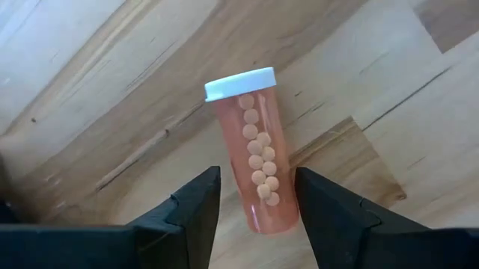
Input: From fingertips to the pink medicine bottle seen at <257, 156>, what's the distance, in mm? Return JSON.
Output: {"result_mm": 21}
